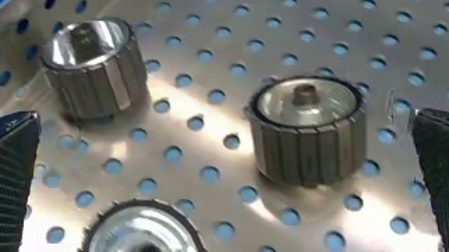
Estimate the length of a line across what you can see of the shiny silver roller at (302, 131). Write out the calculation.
Actual span ≈ 3.7 cm
Endpoints: (254, 141), (364, 120)
Span in the image = √((364 − 254)² + (141 − 120)²) = 112 px
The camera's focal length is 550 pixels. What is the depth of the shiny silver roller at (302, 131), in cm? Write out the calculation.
Depth = focal length × actual span ÷ span in the image = 550 × 3.7 ÷ 112 = 18.2 cm
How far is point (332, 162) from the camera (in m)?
0.181
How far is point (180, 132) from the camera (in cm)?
22.2
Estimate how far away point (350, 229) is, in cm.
18.9
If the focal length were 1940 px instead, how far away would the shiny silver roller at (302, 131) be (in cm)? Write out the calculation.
Depth = focal length × actual span ÷ span in the image = 1940 × 3.7 ÷ 112 = 64.1 cm
